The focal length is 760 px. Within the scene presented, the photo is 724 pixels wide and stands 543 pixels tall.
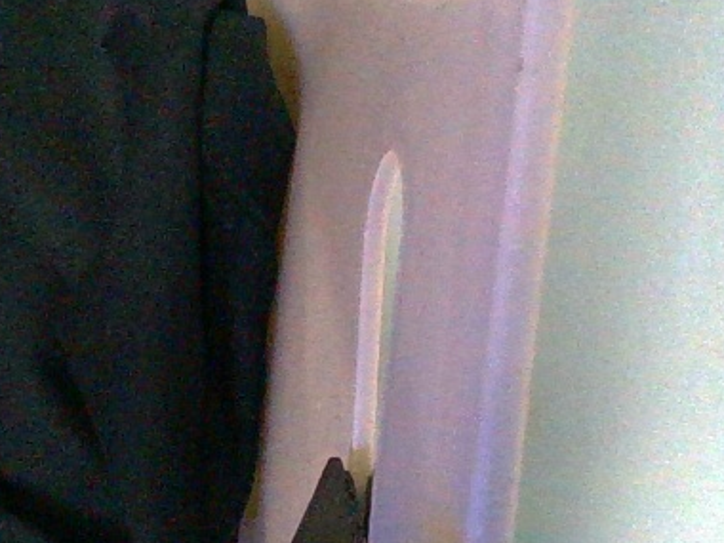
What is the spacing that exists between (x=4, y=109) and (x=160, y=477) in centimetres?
9.5

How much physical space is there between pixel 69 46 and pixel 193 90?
36 mm

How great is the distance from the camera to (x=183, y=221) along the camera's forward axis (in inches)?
6.49

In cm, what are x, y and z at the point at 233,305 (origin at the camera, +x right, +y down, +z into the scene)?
(-3.0, 0.8, 17.2)

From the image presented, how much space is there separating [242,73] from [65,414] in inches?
3.53

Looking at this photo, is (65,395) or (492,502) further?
(65,395)

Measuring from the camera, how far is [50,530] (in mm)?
176

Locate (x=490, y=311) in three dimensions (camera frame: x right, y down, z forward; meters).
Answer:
(0.010, 0.003, 0.063)

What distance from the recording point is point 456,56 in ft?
0.242

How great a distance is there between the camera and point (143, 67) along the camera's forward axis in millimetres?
171

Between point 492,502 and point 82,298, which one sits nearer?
point 492,502

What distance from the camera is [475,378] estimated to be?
6.4cm

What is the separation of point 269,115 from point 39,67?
5.8 centimetres

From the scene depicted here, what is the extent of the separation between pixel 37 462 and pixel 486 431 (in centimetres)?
14.7

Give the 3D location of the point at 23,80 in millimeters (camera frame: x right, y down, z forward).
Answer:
(-81, -46, 176)

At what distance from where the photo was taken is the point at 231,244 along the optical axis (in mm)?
171

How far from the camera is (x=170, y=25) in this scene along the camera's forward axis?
170 millimetres

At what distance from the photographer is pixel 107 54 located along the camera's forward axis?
0.570 feet

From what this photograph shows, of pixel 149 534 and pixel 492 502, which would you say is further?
pixel 149 534

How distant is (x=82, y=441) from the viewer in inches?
6.77

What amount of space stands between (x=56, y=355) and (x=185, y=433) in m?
0.038
